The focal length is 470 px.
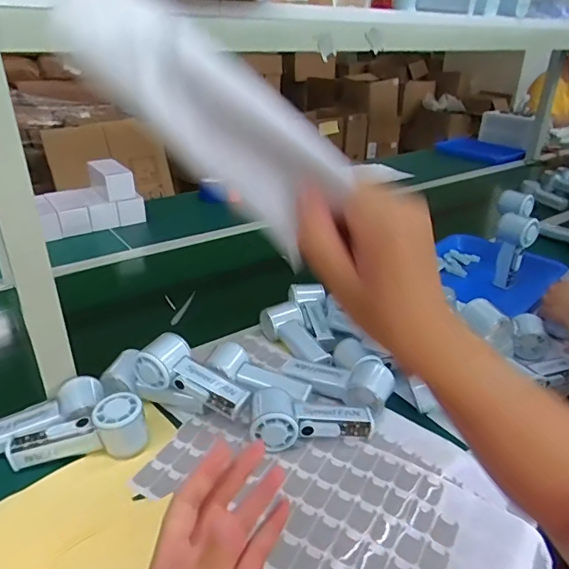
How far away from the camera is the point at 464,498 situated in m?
0.538

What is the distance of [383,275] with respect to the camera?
234mm

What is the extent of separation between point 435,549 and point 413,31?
92.4 centimetres

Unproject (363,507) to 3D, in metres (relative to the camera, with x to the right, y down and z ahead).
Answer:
(0.085, 0.242, 0.516)

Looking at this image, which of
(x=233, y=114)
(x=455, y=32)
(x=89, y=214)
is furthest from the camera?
(x=89, y=214)

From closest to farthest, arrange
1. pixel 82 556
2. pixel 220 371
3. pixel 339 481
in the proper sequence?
pixel 82 556 < pixel 339 481 < pixel 220 371

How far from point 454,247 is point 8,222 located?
0.941 m

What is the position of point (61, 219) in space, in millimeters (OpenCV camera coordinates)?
(-562, -165, 1189)

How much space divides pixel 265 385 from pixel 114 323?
48.5cm

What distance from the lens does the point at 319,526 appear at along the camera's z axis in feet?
1.628

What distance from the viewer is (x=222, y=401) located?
0.599 m

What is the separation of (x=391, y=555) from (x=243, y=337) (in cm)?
41.0

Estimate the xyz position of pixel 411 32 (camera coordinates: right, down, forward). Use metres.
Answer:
(0.260, -0.517, 0.966)

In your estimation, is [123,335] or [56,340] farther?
[123,335]

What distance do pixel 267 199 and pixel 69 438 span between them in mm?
452

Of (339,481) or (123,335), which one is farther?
(123,335)

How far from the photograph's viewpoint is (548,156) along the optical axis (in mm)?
2330

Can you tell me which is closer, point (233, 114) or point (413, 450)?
point (233, 114)

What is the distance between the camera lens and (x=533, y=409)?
301 millimetres

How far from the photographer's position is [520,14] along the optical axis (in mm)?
999

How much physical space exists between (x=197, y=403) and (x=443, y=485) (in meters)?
0.317

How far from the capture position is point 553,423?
308mm

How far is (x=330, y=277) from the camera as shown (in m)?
0.250
